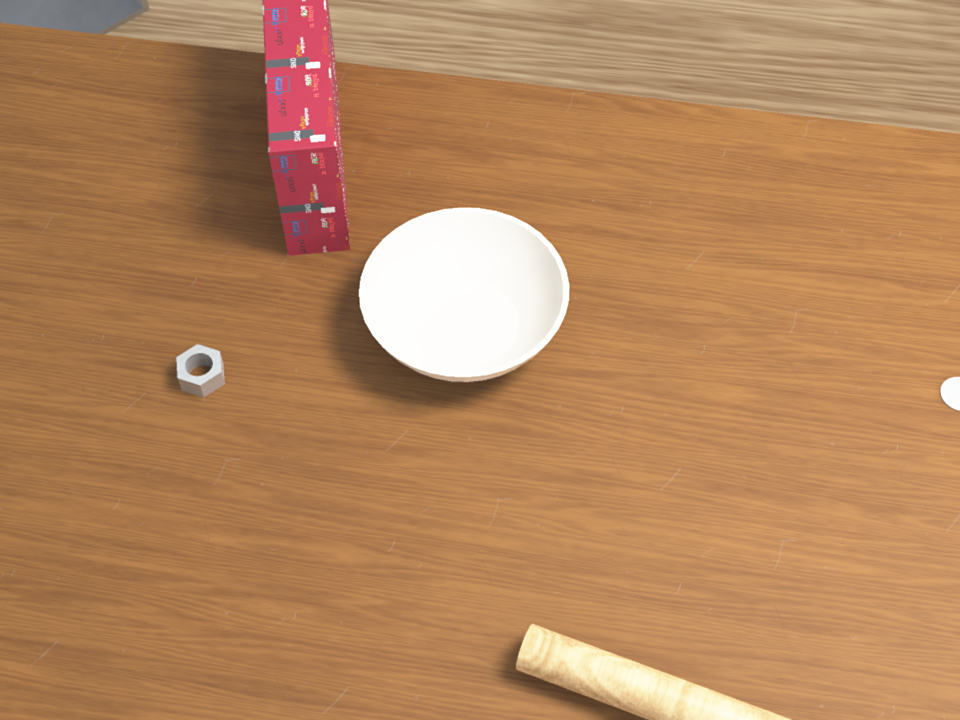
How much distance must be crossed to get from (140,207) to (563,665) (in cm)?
41.9

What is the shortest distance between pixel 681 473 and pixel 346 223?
0.257 meters

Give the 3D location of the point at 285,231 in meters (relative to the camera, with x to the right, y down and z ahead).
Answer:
(-0.120, -0.080, 0.902)

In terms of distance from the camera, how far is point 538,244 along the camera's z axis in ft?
2.891

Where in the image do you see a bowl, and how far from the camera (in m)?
[464,294], 0.900 m

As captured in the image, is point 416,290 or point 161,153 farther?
point 161,153

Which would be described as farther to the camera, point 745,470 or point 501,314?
point 501,314

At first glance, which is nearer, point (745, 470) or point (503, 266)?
point (745, 470)

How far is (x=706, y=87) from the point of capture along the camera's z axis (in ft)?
6.216

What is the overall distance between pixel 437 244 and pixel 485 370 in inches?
4.35

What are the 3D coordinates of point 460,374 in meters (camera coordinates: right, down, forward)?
(-0.011, 0.008, 0.825)

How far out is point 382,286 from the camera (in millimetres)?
880

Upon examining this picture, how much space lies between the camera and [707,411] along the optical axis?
85.6 centimetres

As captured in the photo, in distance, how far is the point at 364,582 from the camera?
31.38 inches

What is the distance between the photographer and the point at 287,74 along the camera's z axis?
875 millimetres

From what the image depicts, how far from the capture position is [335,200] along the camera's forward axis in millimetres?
883

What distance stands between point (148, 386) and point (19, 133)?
0.233 meters

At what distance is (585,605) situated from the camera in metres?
0.788
